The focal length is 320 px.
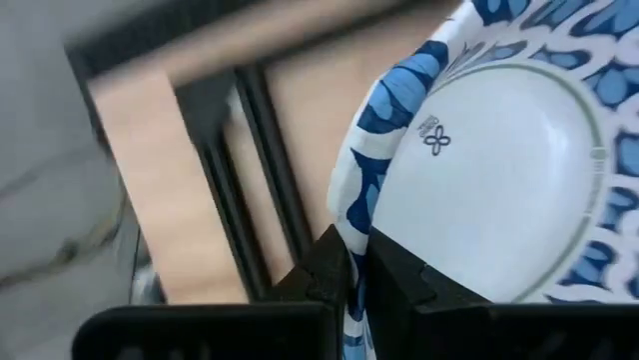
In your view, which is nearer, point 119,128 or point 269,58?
point 269,58

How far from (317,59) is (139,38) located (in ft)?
0.659

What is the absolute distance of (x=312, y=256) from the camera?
0.263ft

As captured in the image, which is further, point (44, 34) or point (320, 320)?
point (44, 34)

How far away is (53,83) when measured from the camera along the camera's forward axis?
43.04 inches

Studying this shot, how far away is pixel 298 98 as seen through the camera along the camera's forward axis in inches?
12.11

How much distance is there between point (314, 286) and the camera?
0.065 meters

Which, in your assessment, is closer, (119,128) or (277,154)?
(277,154)

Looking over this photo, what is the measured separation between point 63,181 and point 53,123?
203 mm

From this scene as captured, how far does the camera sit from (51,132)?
109.5 cm

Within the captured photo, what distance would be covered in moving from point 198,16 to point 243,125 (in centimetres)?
12.1

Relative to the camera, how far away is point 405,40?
0.276 m

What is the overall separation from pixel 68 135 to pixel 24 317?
0.697m

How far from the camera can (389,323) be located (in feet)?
0.228

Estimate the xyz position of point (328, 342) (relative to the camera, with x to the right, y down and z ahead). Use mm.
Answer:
(1, 18, 36)

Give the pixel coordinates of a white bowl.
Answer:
(499, 171)

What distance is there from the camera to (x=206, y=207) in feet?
1.127

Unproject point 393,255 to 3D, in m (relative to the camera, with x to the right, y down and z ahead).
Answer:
(0.018, 0.018, 0.080)
